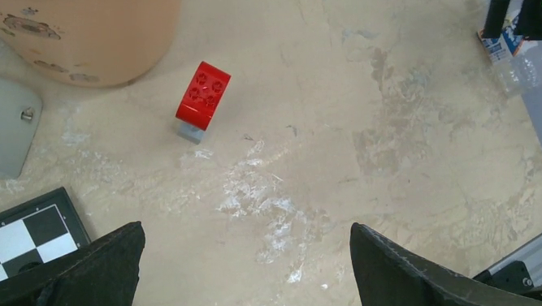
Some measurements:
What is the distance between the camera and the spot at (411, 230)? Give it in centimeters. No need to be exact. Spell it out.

Fifty-five centimetres

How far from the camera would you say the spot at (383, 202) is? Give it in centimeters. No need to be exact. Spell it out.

Fifty-four centimetres

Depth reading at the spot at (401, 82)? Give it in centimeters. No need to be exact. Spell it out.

Fifty-nine centimetres

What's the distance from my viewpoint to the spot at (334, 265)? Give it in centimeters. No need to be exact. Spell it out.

Fifty centimetres

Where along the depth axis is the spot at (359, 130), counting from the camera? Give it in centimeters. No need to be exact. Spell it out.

Fifty-five centimetres

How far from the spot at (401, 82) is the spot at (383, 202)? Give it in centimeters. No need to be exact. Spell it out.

Twenty-one centimetres

